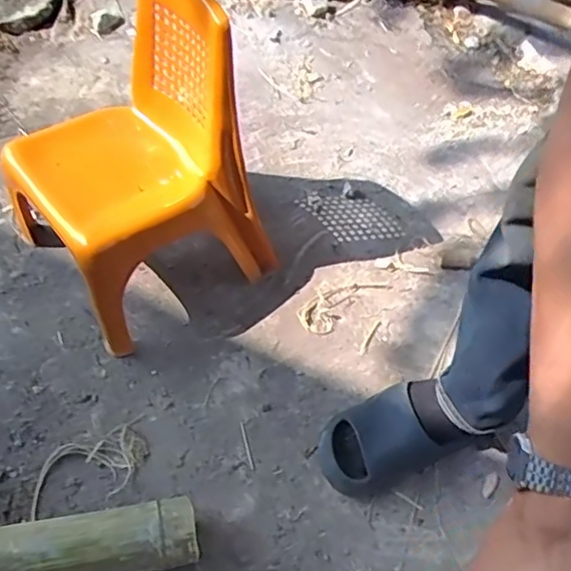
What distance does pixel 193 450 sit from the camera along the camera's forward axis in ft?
2.834

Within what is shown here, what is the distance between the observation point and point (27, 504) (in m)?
0.827

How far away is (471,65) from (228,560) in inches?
44.63

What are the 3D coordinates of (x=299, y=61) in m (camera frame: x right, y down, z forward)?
(0.029, -0.476, 1.337)

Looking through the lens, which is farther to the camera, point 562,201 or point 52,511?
point 52,511

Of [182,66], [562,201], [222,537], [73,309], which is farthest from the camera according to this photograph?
[73,309]

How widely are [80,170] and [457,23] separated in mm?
963

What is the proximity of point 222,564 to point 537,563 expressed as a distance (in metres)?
0.504

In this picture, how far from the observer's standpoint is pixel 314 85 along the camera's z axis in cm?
130.6

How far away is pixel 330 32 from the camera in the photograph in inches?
55.11

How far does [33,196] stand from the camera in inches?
35.97

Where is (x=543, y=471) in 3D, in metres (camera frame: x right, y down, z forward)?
(0.158, 0.114, 0.375)

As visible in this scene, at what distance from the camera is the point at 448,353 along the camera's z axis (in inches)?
37.53

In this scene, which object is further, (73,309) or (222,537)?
(73,309)

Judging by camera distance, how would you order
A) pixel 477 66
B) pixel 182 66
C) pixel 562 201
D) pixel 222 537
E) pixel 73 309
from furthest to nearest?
1. pixel 477 66
2. pixel 73 309
3. pixel 182 66
4. pixel 222 537
5. pixel 562 201

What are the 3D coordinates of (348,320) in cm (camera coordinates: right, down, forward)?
(10.0, 5.6, 99.2)

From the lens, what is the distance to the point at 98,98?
1295 mm

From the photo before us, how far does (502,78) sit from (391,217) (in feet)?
1.600

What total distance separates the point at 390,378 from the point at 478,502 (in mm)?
214

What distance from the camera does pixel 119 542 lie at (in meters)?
0.719

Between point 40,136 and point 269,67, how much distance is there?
1.869ft

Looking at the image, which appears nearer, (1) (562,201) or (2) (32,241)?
(1) (562,201)

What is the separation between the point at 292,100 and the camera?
1.290 meters
